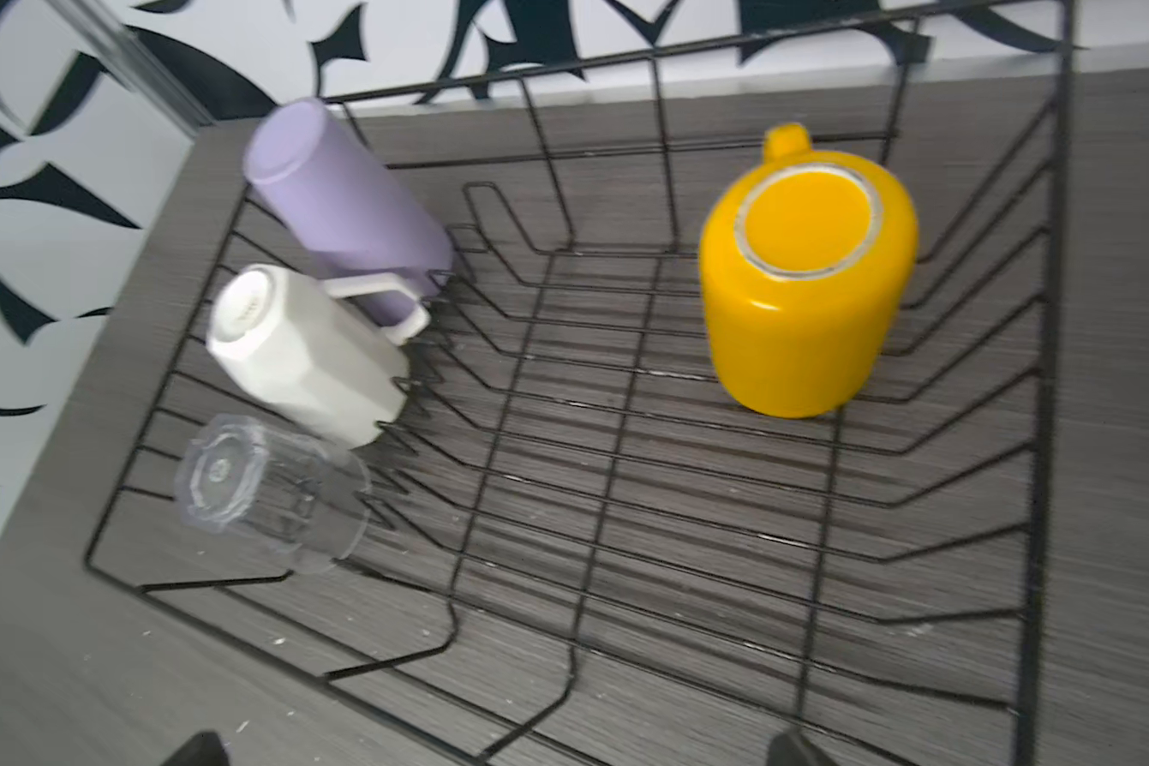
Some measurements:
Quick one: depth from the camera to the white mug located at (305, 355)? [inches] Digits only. 13
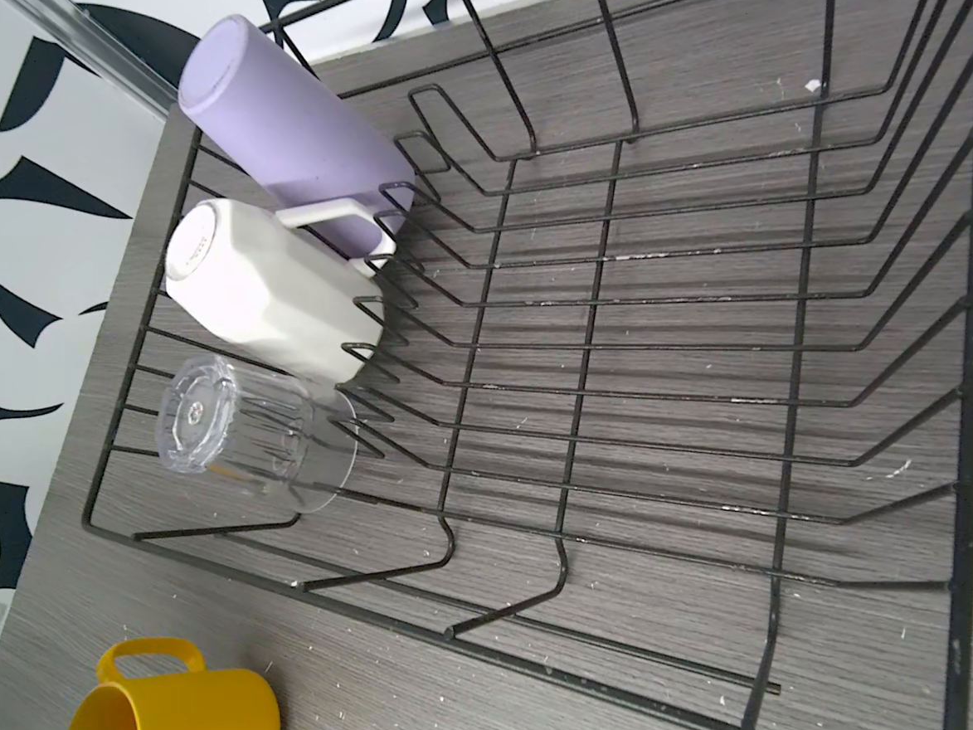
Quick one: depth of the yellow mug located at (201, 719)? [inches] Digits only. 13
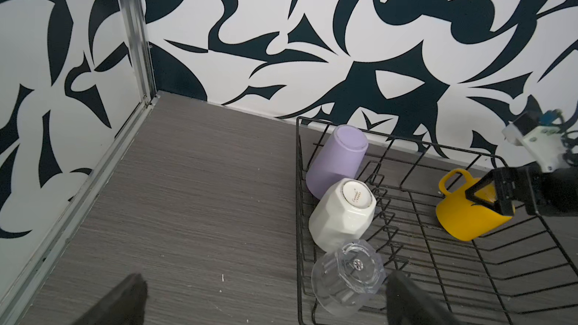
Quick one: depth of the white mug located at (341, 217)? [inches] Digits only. 14
